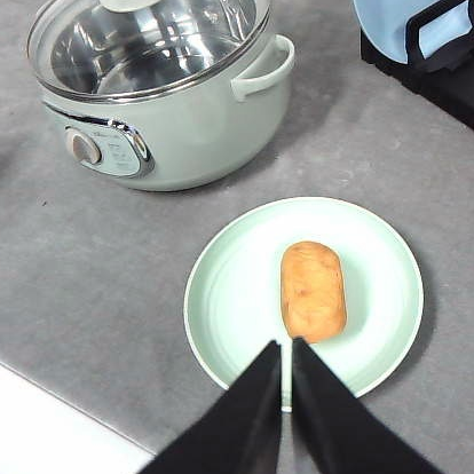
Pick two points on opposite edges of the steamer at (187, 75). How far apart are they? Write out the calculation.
True size ≈ 23.0 cm
Edge pixels: (37, 75), (290, 75)
Apparent size = 290 - 37 = 253 px
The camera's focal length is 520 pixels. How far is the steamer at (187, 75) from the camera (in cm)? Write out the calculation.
Distance = focal length × true size / apparent size = 520 × 23.0 / 253 = 47.3 cm
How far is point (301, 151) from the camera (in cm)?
55.8
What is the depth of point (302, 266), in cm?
41.2
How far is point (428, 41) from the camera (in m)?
0.585
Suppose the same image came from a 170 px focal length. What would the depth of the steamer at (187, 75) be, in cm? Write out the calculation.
Distance = focal length × true size / apparent size = 170 × 23.0 / 253 = 15.5 cm
